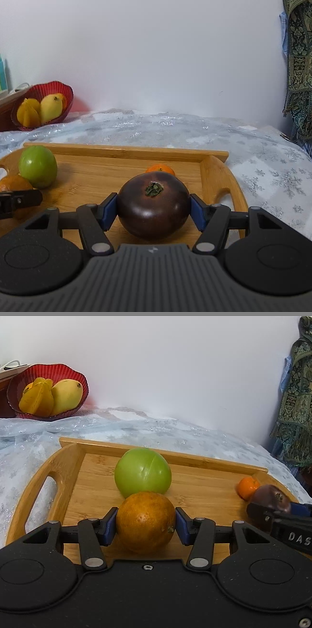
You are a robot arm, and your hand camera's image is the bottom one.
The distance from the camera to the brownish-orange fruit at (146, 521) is 11.6 cm.
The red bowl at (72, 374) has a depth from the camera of 41.2 cm.
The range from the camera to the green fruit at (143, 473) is 16.8 cm.
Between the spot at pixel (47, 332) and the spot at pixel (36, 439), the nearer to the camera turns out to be the spot at pixel (36, 439).
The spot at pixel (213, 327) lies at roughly 41.1 cm from the camera.
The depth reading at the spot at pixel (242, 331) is 41.4 cm.
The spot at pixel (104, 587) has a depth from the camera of 4.7 cm.
